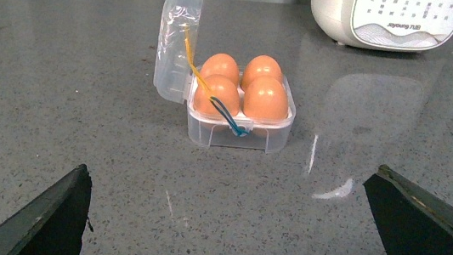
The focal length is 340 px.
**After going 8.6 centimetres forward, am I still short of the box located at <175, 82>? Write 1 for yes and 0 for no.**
1

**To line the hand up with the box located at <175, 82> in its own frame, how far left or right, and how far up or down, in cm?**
Left by 2.8 centimetres and down by 6.0 centimetres.

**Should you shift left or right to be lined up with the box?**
Left.

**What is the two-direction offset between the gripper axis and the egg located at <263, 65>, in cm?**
Right by 5.7 centimetres and down by 6.4 centimetres.

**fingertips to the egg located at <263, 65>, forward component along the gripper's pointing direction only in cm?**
23.6 centimetres.

